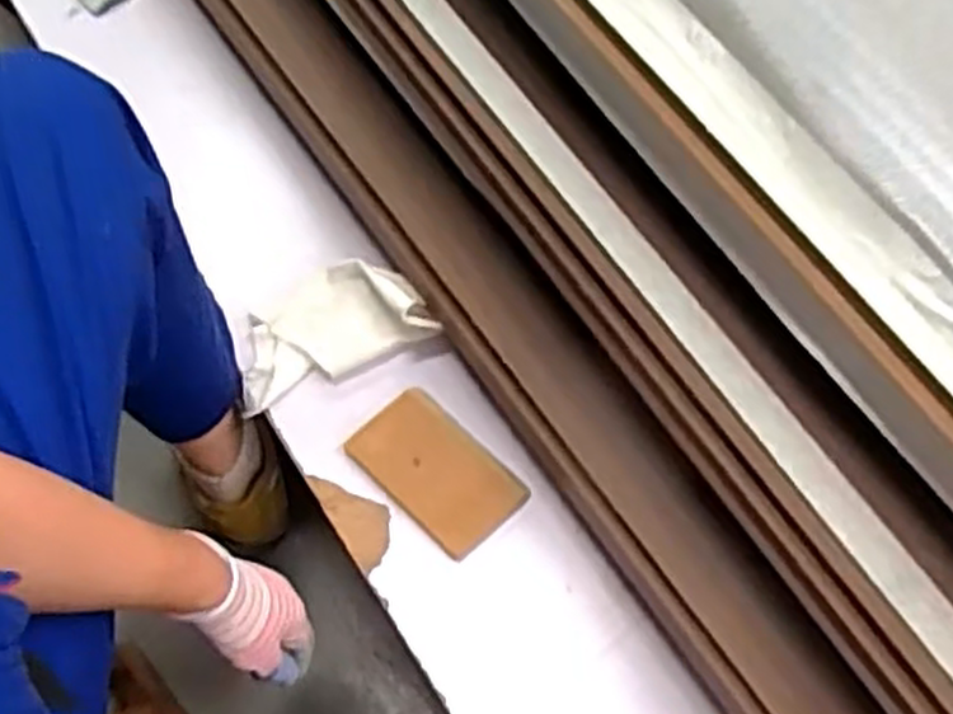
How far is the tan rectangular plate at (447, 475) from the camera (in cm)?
77.3
